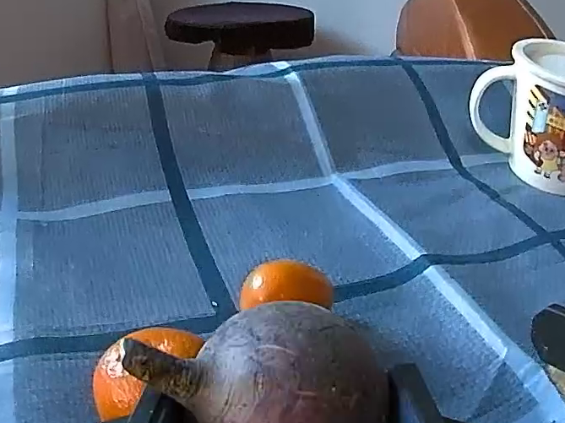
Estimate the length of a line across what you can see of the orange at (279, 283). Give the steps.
Physical size ≈ 3.8 cm
Opposite edges: (242, 284), (331, 283)
Size in the image = √((331 - 242)² + (284 - 283)²) = 89 px
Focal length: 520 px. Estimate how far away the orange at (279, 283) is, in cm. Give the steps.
Depth = focal length · physical size / size in the image = 520 · 3.8 / 89 = 22.2 cm
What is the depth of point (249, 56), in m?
2.009
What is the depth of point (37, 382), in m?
0.191
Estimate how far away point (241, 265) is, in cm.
26.9
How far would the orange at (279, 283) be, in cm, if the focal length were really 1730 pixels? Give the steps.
Depth = focal length · physical size / size in the image = 1730 · 3.8 / 89 = 73.9 cm
